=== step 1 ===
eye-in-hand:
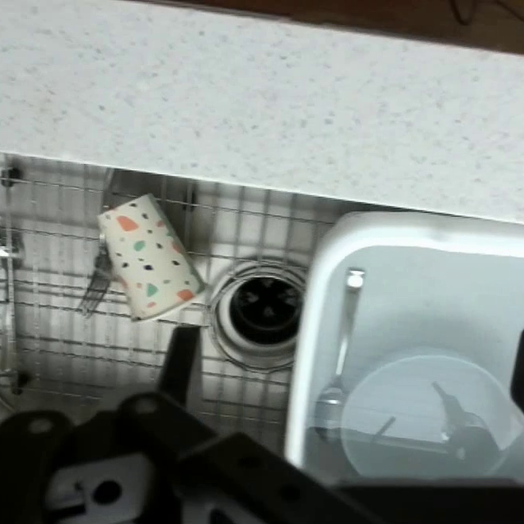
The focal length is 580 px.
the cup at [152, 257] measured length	0.112m
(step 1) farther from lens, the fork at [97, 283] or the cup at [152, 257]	the fork
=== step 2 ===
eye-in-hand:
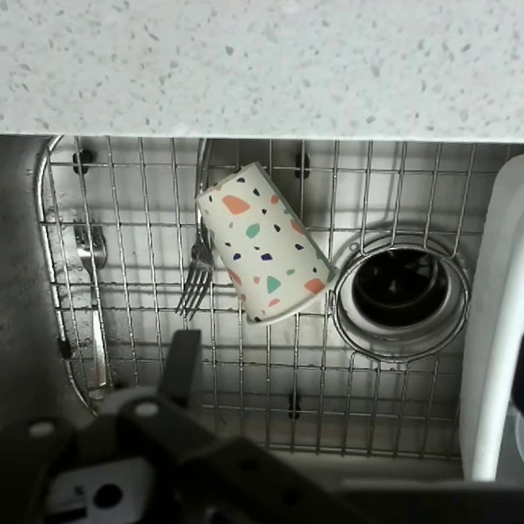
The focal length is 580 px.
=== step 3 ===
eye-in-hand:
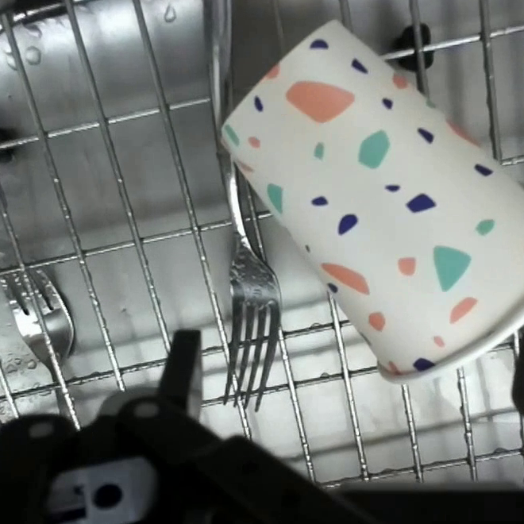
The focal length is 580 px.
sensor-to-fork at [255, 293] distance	0.269m
